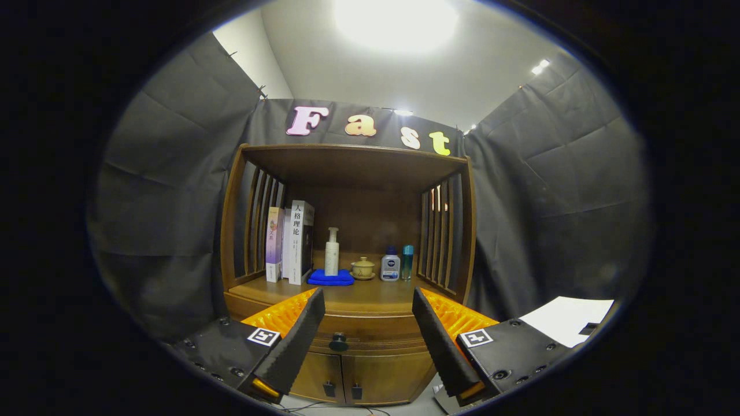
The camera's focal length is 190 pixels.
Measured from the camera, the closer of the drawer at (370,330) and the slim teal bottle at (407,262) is the drawer.
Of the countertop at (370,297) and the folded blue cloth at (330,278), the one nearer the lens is the countertop.
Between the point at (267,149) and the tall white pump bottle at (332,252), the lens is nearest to the point at (267,149).
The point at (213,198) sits 701 mm from the camera.
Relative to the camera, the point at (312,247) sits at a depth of 632 mm.
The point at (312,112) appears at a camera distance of 1284 mm.
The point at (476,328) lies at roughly 76 mm from the camera.
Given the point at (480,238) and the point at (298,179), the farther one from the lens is the point at (480,238).
